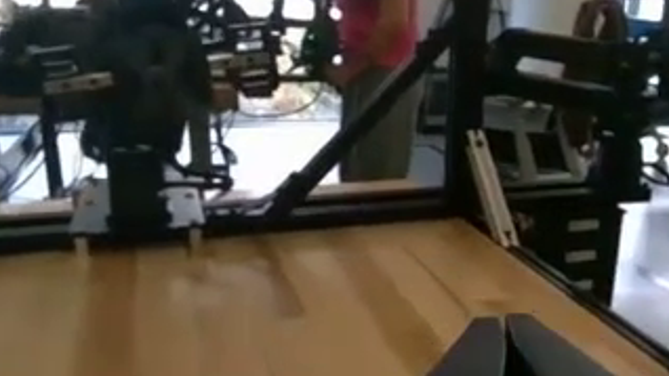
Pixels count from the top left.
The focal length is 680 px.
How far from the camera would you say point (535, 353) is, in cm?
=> 8.4 centimetres
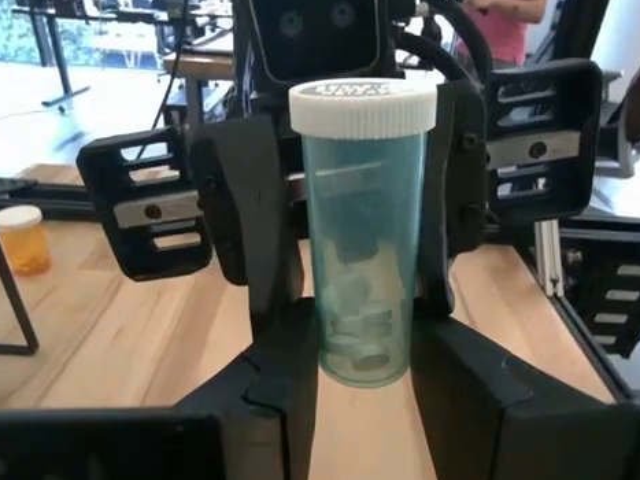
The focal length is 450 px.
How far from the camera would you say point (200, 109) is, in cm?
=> 183.7 centimetres
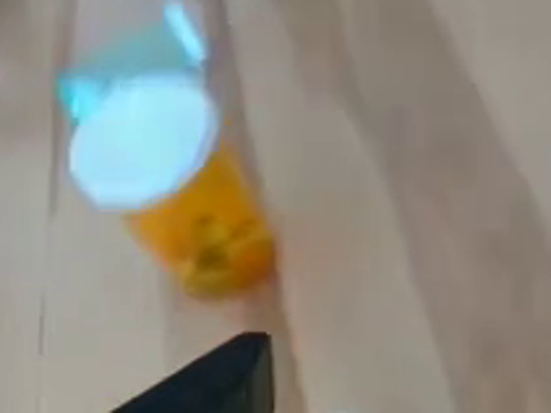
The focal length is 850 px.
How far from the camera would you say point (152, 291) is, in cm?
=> 31.1 centimetres
